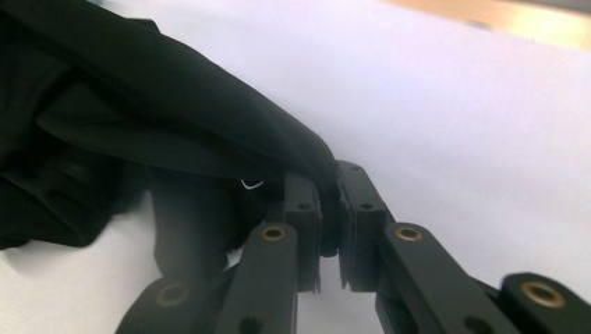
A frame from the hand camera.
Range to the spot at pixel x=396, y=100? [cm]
22.4 centimeters

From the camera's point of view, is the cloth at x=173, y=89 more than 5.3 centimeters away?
yes

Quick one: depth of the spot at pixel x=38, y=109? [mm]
148 millimeters

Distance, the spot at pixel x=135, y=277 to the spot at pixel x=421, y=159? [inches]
7.1 inches

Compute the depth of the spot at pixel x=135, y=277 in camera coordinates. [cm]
16.1 centimeters

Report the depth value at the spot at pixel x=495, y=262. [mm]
151 millimeters

